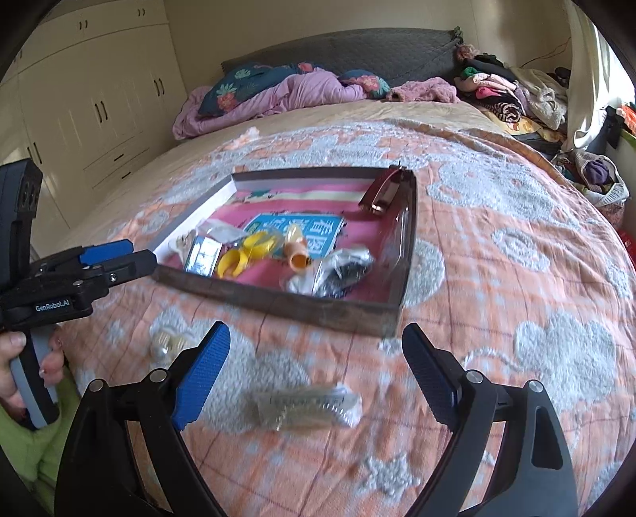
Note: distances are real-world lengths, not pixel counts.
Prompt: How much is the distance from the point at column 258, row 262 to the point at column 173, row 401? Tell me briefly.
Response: 198 mm

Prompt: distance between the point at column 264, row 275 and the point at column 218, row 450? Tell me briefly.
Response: That's roughly 169 mm.

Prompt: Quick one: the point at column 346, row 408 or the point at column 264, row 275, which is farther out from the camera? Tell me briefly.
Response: The point at column 264, row 275 lies farther out.

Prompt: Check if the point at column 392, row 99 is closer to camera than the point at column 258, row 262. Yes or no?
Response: No.

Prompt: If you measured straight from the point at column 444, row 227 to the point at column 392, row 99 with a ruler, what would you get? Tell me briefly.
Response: Looks like 1231 mm.

